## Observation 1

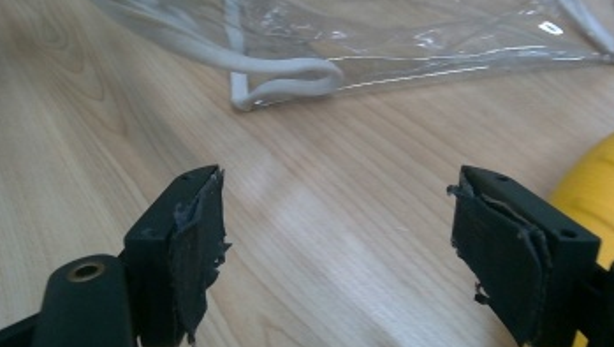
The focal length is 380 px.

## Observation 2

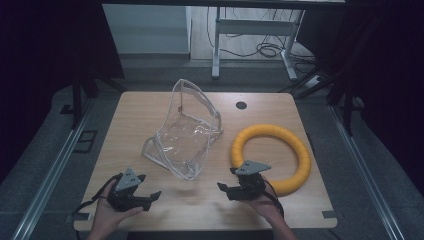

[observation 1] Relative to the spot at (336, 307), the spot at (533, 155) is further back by 4 cm.
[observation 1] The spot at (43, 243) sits 19 cm from the camera.
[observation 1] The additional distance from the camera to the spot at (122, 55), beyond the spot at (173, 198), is 19 cm.
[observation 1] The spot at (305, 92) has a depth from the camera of 22 cm.
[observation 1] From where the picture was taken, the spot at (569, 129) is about 21 cm away.
